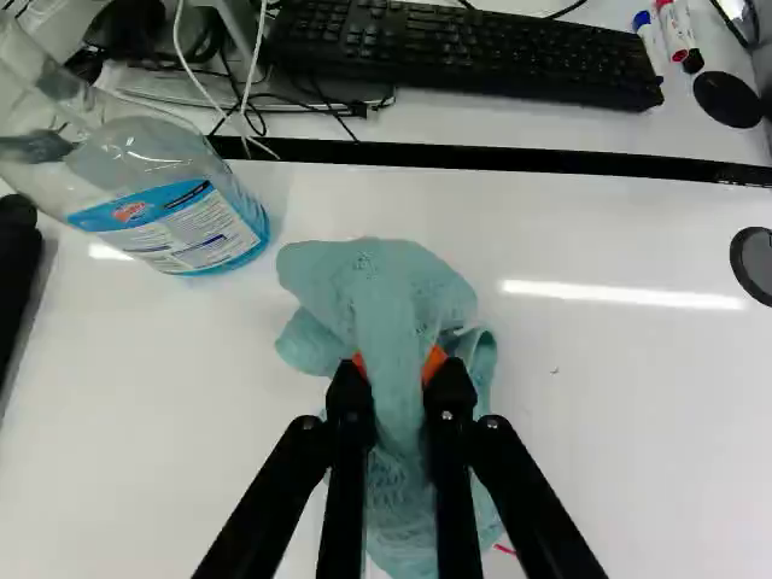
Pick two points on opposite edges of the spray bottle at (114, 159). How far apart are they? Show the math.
Real size ≈ 9.3 cm
Edge pixels: (73, 227), (146, 106)
Size in pixels = √((146 − 73)² + (227 − 106)²) = 141 px
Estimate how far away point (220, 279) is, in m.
0.289
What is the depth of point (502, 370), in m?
0.265
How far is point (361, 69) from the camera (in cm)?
31.4
